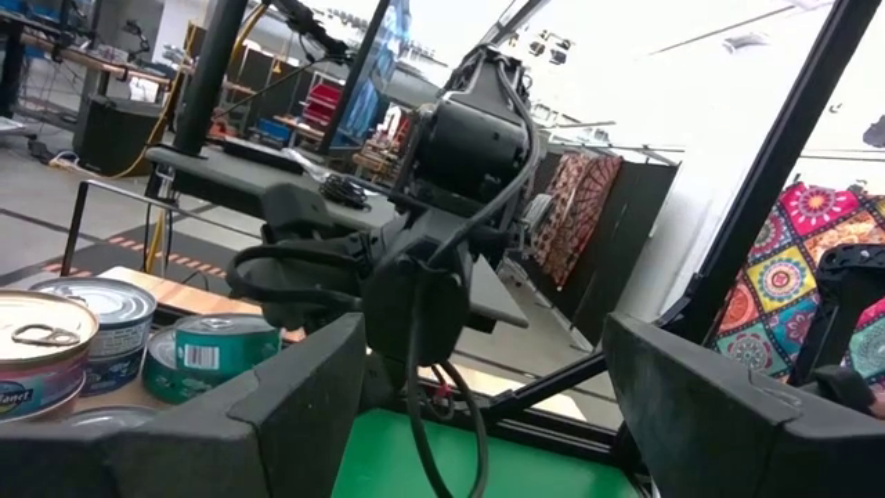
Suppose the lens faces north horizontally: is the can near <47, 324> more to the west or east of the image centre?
west

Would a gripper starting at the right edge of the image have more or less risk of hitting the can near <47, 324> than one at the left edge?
less

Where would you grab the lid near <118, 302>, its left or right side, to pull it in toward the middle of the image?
right

